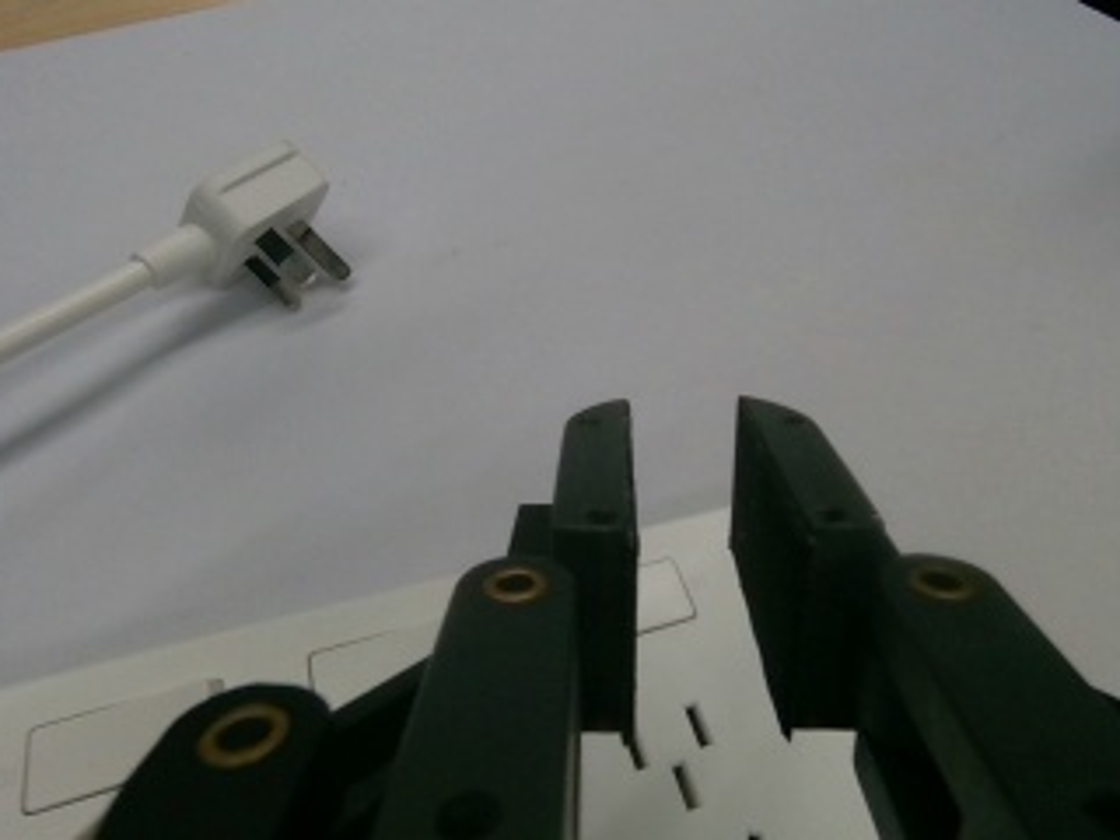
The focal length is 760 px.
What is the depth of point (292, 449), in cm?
19.2
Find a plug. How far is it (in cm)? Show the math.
Location: (253, 204)
Opposite edges: (233, 165), (300, 300)
Size in pixels = √((300 - 233)² + (300 - 165)²) = 151 px
Physical size ≈ 4.0 cm
Depth = focal length · physical size / size in pixels = 760 · 4.0 / 151 = 20.1 cm
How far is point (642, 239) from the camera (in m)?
0.26
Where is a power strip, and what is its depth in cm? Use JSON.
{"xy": [1, 764], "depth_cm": 12.2}
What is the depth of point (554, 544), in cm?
7.7
